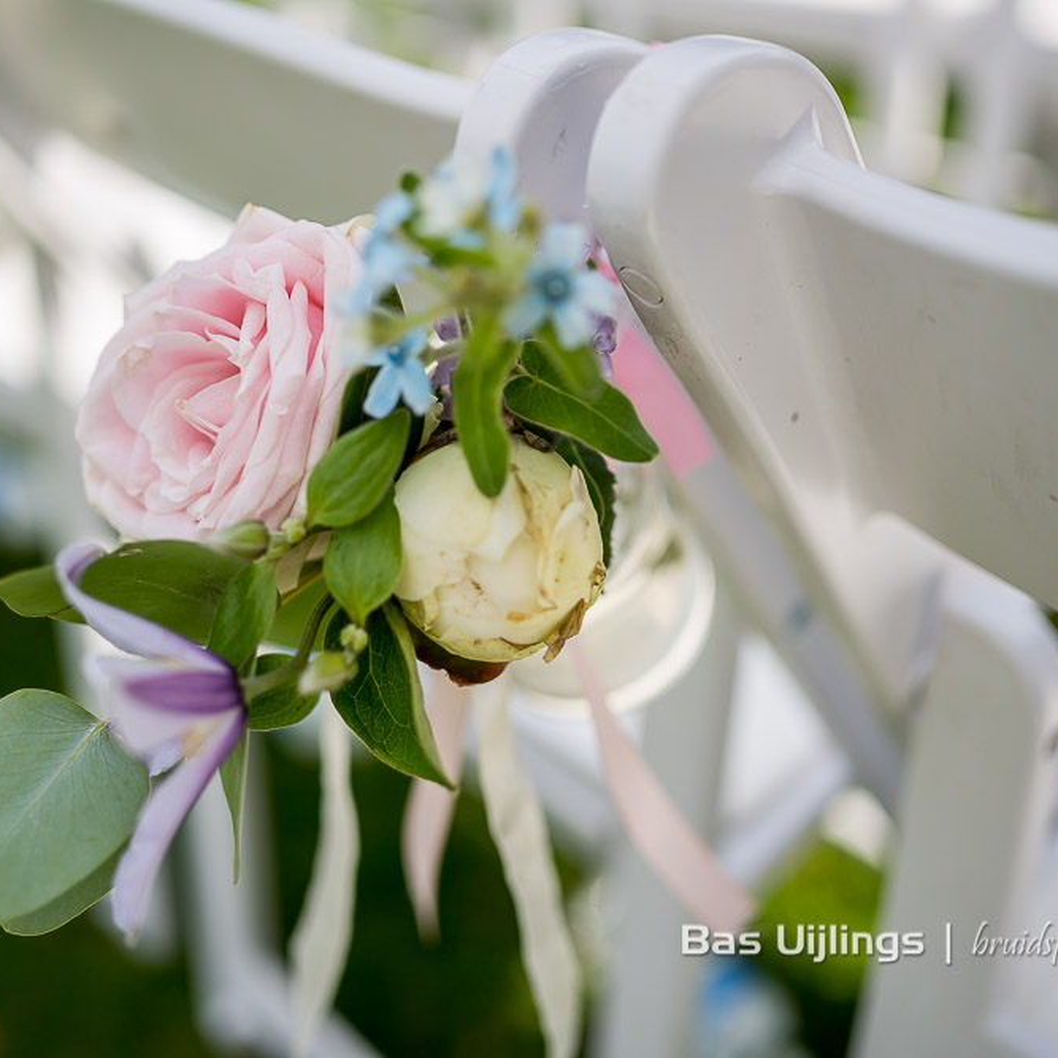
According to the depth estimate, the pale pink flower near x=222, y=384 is 338mm from the camera.
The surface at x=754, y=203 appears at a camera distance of 329mm.
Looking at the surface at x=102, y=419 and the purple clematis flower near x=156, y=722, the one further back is the surface at x=102, y=419.
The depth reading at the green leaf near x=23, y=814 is 325mm.
